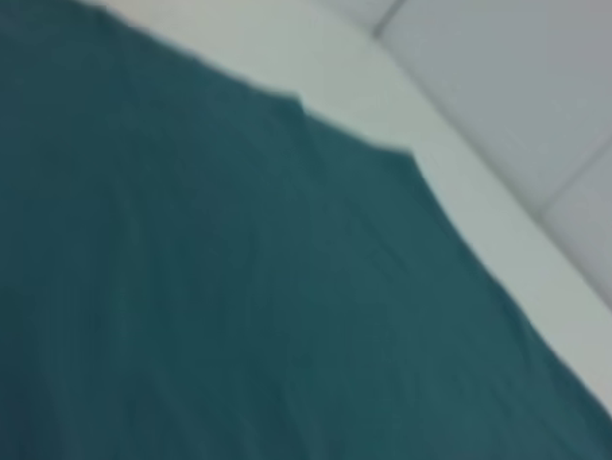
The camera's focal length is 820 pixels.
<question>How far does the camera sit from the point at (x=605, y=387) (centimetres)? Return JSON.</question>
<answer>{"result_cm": 66.3}</answer>
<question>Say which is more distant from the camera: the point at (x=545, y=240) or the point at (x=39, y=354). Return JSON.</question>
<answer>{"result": "point at (x=545, y=240)"}</answer>
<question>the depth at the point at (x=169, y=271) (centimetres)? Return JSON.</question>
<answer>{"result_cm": 37.1}</answer>
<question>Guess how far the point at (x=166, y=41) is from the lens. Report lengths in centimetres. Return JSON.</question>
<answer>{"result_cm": 59.6}</answer>
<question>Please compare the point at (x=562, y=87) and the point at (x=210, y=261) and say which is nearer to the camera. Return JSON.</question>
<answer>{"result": "point at (x=210, y=261)"}</answer>
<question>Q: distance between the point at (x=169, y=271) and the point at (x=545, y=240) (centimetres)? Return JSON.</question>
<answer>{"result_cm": 62.5}</answer>
